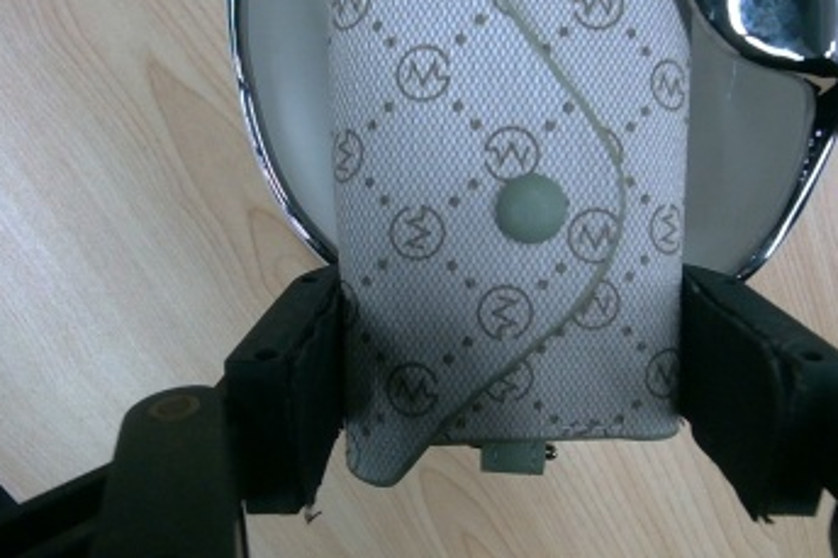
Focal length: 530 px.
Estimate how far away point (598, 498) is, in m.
0.24
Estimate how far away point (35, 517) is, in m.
0.06
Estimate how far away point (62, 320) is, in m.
0.18
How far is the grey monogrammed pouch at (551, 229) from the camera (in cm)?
8.4
